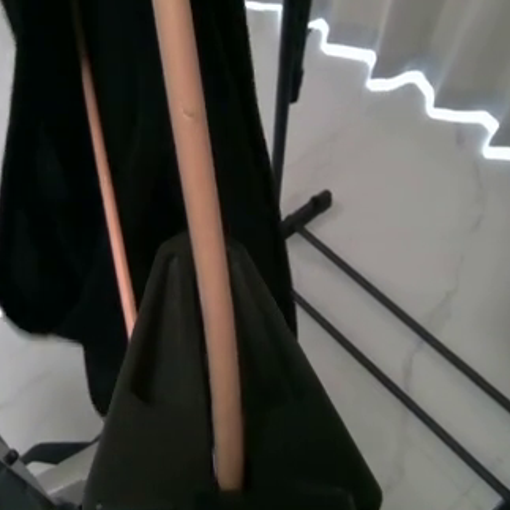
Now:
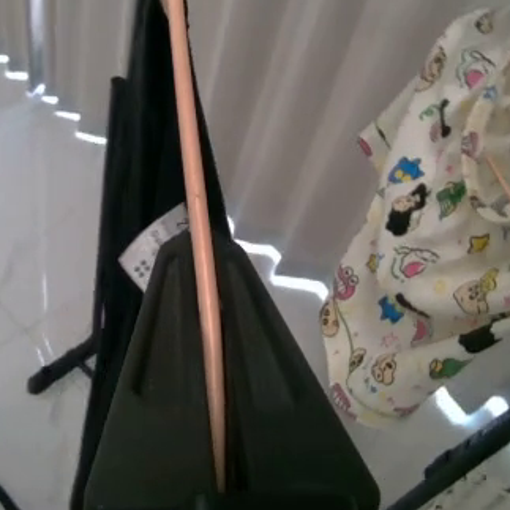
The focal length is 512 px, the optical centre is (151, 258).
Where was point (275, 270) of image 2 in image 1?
[490, 141]
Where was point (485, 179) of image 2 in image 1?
out of view
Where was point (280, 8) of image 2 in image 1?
out of view
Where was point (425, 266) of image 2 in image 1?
out of view
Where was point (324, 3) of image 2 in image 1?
out of view
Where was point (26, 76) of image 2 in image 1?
out of view
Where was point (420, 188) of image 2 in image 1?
out of view
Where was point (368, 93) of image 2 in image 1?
out of view
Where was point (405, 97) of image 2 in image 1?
out of view
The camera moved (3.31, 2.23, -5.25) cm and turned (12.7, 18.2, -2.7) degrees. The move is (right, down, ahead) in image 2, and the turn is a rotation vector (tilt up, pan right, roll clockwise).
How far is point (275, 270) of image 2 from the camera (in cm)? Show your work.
Match in image 1: (490, 141)
Lens distortion: too large to triangulate
Depth by eye ≈ 160.7 cm
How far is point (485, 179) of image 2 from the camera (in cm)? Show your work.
Match in image 1: out of view, so can't triangulate
Depth by eye ≈ 47.8 cm
